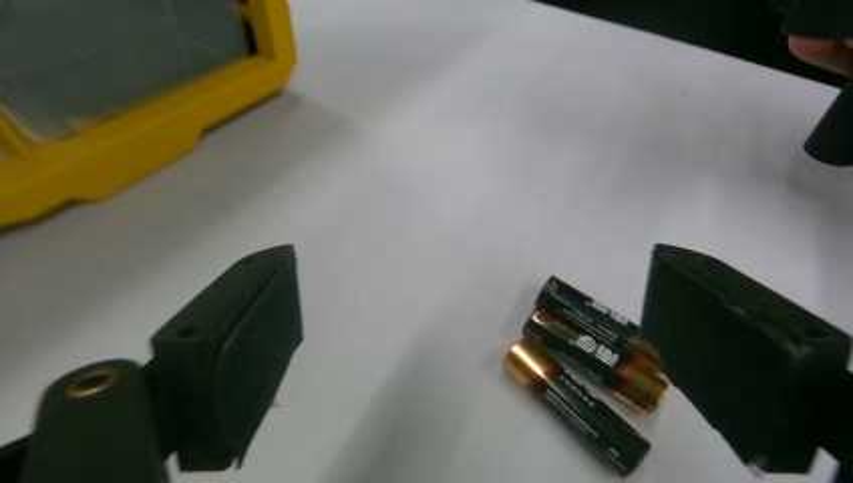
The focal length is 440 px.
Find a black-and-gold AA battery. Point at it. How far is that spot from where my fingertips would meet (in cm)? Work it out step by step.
Where the fingertips would meet: pixel (463, 270), depth ~ 11.4 cm
Black-and-gold AA battery: pixel (614, 441), depth ~ 13.6 cm
Forward = object depth - fingertip depth = 13.6 - 11.4 = 2.2 cm
Right of the fingertips ~ 4.9 cm
Down from the fingertips ~ 5.5 cm
Total distance = sqrt(forward**2 + right**2 + down**2) = sqrt(2.2**2 + 4.9**2 + 5.5**2) = 7.7 cm
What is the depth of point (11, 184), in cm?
16.6
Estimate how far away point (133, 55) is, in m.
0.19
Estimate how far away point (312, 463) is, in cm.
13.3
